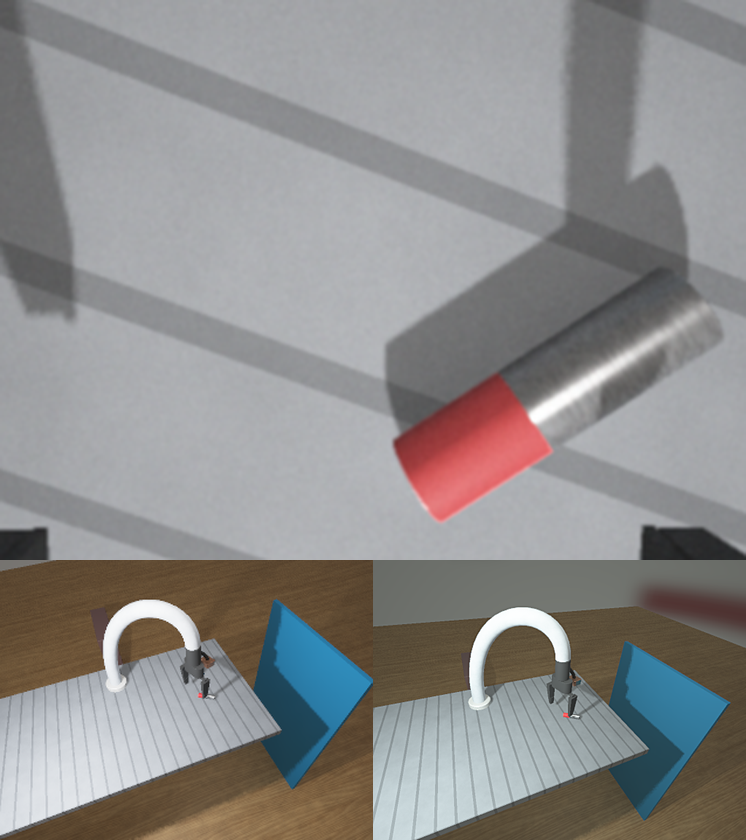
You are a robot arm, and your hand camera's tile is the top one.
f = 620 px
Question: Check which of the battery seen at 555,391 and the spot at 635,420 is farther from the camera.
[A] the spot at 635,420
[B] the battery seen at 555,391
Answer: A

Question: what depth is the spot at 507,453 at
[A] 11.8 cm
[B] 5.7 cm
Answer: A

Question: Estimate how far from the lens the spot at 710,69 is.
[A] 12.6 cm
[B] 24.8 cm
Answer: A

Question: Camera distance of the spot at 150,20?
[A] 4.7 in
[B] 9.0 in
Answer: A

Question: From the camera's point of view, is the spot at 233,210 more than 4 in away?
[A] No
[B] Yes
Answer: B

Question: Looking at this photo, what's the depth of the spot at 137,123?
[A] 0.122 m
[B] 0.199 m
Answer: A

